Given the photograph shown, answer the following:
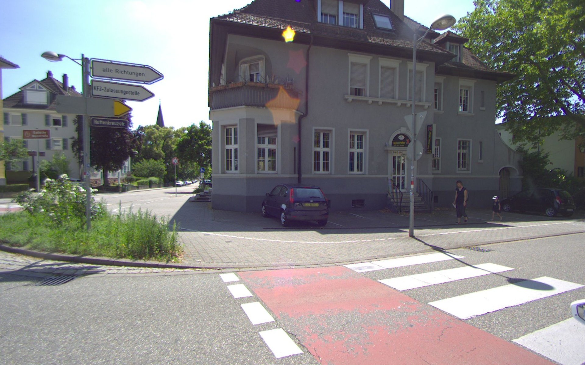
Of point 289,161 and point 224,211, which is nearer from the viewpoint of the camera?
point 224,211

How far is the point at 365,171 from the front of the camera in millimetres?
16244

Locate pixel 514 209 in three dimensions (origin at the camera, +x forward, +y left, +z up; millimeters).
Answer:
(19404, -14209, -1511)

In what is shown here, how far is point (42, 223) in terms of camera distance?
701 cm

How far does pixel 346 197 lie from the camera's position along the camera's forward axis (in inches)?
627

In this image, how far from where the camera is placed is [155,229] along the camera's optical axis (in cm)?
599

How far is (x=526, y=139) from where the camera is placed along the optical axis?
25.1 meters

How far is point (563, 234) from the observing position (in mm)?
9762

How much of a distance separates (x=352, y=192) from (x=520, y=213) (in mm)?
9454

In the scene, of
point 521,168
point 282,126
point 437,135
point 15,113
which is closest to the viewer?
point 282,126

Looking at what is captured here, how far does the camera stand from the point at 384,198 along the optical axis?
54.2ft

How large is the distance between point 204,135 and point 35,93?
2267cm

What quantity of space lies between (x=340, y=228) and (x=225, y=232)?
3.74 metres

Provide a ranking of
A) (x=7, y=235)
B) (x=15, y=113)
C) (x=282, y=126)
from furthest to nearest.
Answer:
(x=15, y=113) → (x=282, y=126) → (x=7, y=235)

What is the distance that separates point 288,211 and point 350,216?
4.19 metres

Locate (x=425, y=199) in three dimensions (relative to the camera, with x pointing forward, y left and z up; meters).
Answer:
(17.40, -7.56, -0.84)

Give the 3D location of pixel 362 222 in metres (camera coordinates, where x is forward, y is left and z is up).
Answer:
(11.57, -2.60, -1.39)

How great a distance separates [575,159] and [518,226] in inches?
896

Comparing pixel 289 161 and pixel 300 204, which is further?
pixel 289 161

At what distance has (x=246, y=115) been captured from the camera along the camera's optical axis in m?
13.6

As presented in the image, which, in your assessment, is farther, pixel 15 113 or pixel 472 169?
pixel 15 113

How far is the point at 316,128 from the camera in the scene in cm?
1553

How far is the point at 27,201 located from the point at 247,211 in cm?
731
